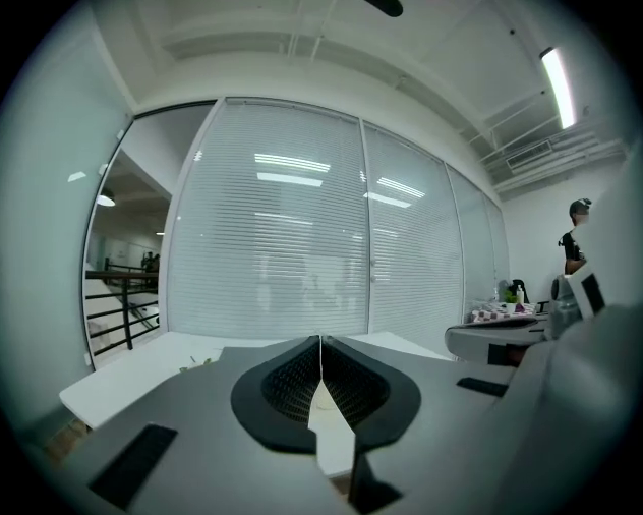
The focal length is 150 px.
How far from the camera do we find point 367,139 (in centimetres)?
101.8

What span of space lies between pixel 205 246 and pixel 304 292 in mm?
548

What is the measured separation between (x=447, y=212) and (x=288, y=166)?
1425mm

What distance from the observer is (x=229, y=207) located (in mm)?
697

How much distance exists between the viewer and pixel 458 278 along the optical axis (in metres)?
1.118

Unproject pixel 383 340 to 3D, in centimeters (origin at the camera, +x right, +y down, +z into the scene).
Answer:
(32.0, 42.9, 70.4)

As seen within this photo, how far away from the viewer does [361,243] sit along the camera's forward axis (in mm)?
871

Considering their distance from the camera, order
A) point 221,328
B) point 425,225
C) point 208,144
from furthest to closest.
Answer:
1. point 425,225
2. point 208,144
3. point 221,328

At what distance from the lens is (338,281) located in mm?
806

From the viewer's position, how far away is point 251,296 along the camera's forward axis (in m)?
0.676

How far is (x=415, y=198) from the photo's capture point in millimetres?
1062

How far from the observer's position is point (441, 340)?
38.51 inches

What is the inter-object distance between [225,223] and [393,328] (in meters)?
1.126

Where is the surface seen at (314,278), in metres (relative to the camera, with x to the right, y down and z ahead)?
(-0.034, 0.107, 0.774)

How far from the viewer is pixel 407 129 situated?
1.210 meters

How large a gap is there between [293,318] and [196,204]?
30.77 inches

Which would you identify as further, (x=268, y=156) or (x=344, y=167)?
(x=344, y=167)

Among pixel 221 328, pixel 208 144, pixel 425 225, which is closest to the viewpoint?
pixel 221 328

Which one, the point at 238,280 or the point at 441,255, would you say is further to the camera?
the point at 441,255

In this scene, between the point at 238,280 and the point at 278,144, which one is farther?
the point at 278,144

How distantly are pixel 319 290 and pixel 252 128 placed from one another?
3.658 ft

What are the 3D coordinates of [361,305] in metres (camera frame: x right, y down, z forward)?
(0.227, 0.272, 0.825)

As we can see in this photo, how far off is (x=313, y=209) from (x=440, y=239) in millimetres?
1065
